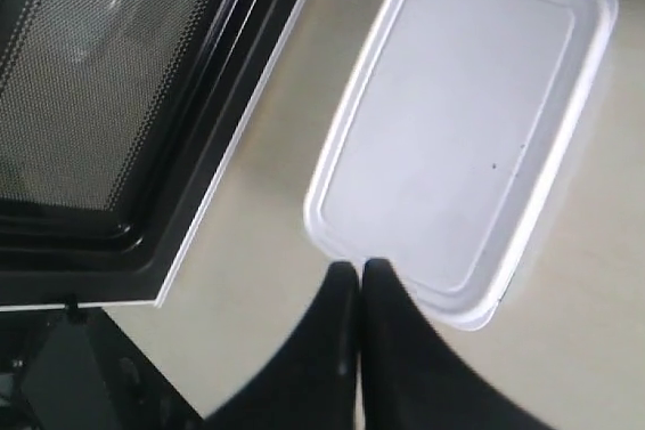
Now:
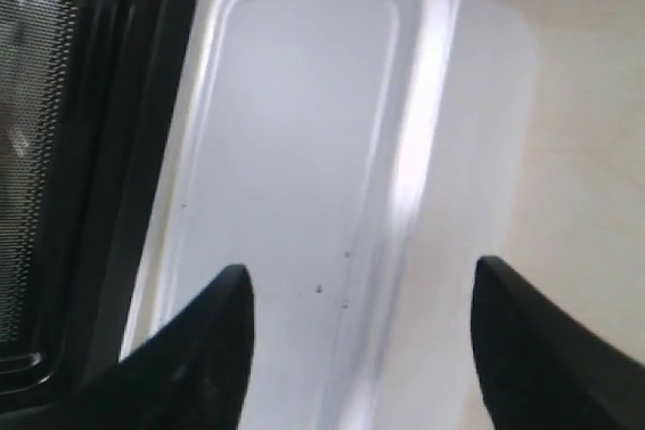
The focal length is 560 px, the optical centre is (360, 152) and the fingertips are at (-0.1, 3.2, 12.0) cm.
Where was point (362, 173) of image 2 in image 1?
[539, 101]
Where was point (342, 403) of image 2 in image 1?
[509, 232]
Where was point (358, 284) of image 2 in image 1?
[529, 164]
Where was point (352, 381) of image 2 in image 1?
[517, 220]
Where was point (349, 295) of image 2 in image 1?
[521, 170]
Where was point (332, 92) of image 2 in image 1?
[514, 53]
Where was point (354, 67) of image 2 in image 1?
[536, 42]
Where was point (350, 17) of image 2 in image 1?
[534, 13]
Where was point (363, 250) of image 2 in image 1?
[536, 144]
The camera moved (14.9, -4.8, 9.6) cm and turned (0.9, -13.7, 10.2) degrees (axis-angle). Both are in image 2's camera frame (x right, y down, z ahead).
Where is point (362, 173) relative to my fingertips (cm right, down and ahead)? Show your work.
In image 1: (539, 101)
Lens distortion: small
Corrected for the turn = (539, 101) rotated by (-0.9, 13.7, -10.2) degrees = (688, 57)
Disparity in x = 688 - 362 = 326 px
Pixels from centre = 688 - 360 = 328 px
Depth = (focal length × move right - pixels from centre × move ahead) / disparity = (560 × 14.9 - 328 × 9.6) / 326 = (8344 - 3148.8) / 326 = 5195.2 / 326 = 15.9 cm
Right of the camera = (x - centre x) × depth / focal length = (362 - 360) × 15.9 / 560 = 0.1 cm
Down from the camera = (y - centre y) × depth / focal length = (173 - 152) × 15.9 / 560 = 0.6 cm
From the fingertips = (right, down, depth) - fingertips = (0.1, 0.6, 15.9) - (-0.1, 3.2, 12.0) = (0.2, -2.6, 3.9) cm
Is that point where the fingertips would close? no
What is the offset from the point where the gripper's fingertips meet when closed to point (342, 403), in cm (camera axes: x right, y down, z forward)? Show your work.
In image 1: (509, 232)
Lens distortion: small
Corrected for the turn = (509, 232) rotated by (-0.9, 13.7, -10.2) degrees = (680, 206)
Disparity in x = 680 - 342 = 338 px
Pixels from centre = 680 - 360 = 320 px
Depth = (focal length × move right - pixels from centre × move ahead) / disparity = (560 × 14.9 - 320 × 9.6) / 338 = (8344 - 3072) / 338 = 5272 / 338 = 15.6 cm
Right of the camera = (x - centre x) × depth / focal length = (342 - 360) × 15.6 / 560 = -0.5 cm
Down from the camera = (y - centre y) × depth / focal length = (403 - 152) × 15.6 / 560 = 7.0 cm
From the fingertips = (right, down, depth) - fingertips = (-0.5, 7.0, 15.6) - (-0.1, 3.2, 12.0) = (-0.4, 3.8, 3.6) cm
Is that point where the fingertips would close? no
